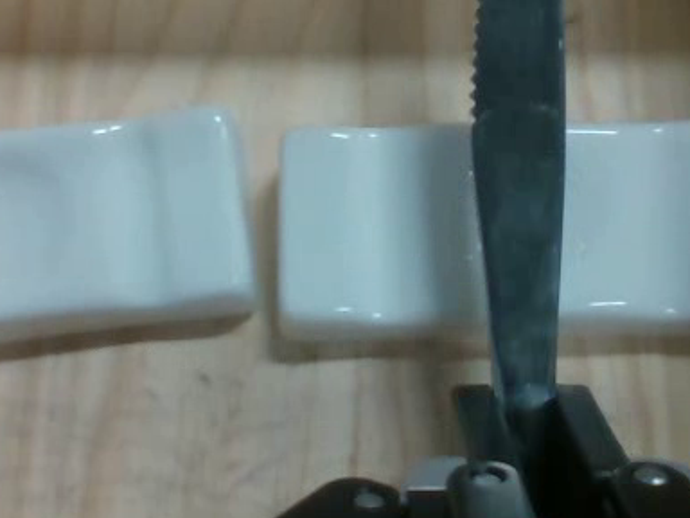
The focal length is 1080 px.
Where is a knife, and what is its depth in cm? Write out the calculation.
Location: (521, 146)
Edge pixels: (473, 119), (565, 119)
Apparent span = 565 - 473 = 92 px
Physical span ≈ 1.5 cm
Distance from the camera = focal length · physical span / apparent span = 1080 · 1.5 / 92 = 17.6 cm
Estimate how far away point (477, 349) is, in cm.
23.7
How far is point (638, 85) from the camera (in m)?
0.257
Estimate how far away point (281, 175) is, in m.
0.234
